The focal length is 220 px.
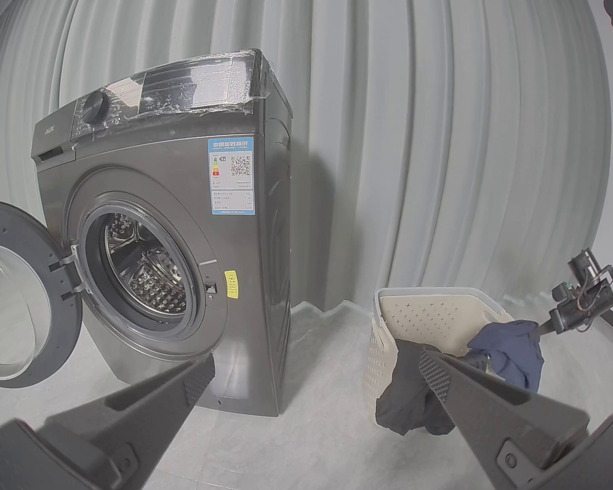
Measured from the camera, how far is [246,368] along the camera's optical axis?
0.438 meters

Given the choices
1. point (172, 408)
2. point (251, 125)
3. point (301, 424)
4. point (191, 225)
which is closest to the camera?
point (172, 408)

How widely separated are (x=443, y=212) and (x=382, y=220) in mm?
317

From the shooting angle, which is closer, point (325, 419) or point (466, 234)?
point (325, 419)

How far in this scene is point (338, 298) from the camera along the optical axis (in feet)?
3.391

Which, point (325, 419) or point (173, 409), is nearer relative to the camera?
point (173, 409)

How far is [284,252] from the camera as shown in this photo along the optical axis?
0.557 m

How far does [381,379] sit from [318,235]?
0.594 metres

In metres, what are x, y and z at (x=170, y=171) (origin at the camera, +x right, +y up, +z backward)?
(-0.205, 0.111, -0.291)

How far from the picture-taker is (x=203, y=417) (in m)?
0.511

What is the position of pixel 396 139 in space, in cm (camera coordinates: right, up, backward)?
(33.3, 39.5, -73.4)

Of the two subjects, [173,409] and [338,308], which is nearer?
[173,409]

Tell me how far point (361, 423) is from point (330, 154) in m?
0.897

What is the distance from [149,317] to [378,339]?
0.588m

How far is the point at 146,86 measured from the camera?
0.241 meters

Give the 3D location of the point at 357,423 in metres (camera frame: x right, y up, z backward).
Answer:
(0.148, -0.525, -0.519)

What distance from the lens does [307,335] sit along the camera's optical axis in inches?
34.56

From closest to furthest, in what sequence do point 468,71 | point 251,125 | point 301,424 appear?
point 251,125, point 301,424, point 468,71

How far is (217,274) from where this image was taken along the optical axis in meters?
0.358

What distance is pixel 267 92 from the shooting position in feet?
0.881

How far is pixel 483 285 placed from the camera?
1.055 meters

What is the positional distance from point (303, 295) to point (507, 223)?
3.767 ft

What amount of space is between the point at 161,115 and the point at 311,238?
74.2 centimetres
